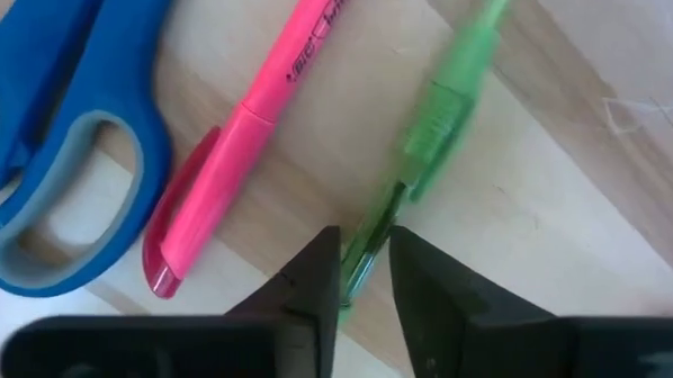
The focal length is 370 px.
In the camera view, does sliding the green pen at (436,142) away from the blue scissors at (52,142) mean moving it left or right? Right
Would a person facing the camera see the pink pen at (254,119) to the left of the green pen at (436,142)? No
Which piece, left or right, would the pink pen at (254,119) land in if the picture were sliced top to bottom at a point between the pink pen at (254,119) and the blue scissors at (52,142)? Right
